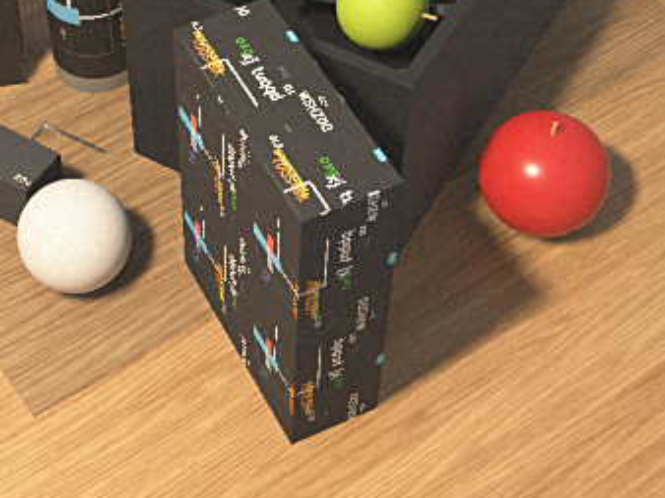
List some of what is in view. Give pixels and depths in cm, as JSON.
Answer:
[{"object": "ball", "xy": [73, 235], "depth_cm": 90.5}]

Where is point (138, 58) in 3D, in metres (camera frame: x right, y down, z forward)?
(-0.125, -0.124, 0.953)

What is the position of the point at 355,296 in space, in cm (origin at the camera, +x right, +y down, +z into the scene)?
(1.2, 2.5, 80.7)

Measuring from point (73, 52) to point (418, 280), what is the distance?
0.959 feet

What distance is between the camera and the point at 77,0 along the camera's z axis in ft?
3.265

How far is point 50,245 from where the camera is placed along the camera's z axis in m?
0.906

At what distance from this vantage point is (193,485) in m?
0.880

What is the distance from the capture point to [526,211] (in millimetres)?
960

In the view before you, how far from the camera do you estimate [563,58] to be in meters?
1.109

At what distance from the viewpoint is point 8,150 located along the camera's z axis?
96.8cm

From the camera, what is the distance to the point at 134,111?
0.998 meters

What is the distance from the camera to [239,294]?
88.3 cm
